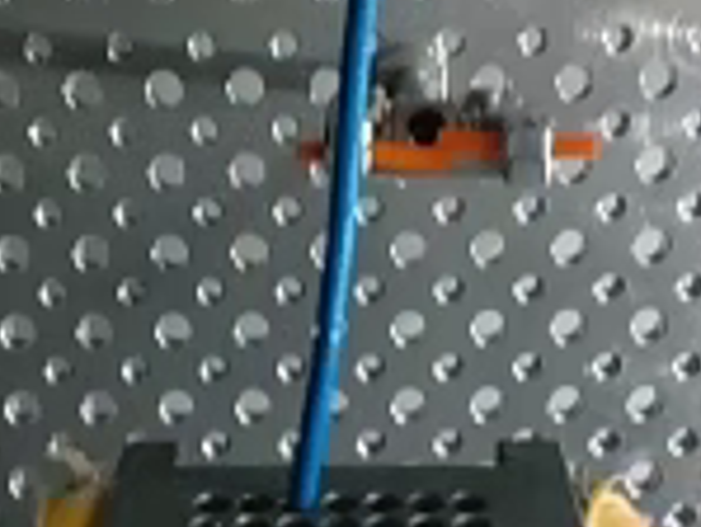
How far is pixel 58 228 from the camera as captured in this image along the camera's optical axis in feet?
1.157

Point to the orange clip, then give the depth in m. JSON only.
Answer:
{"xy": [444, 152], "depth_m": 0.193}

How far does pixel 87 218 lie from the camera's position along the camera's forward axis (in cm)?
35.2

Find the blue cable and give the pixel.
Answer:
[341,218]

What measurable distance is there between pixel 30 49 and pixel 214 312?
0.078 m

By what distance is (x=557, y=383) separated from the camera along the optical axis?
0.359m

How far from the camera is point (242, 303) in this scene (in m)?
0.356

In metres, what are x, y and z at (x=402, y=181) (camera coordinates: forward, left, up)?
(0.351, -0.013, 0.020)

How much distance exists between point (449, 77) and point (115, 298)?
100mm

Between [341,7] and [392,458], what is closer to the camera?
[341,7]

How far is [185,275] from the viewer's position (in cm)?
35.5

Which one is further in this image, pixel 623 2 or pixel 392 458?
pixel 392 458

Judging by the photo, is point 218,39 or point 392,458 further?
point 392,458

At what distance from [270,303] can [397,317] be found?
32 mm

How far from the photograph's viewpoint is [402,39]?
13.56 inches

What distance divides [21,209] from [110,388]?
0.050 metres

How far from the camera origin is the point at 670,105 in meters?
0.348

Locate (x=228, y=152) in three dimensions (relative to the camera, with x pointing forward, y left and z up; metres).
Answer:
(0.350, 0.030, 0.027)

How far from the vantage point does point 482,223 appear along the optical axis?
1.156 ft
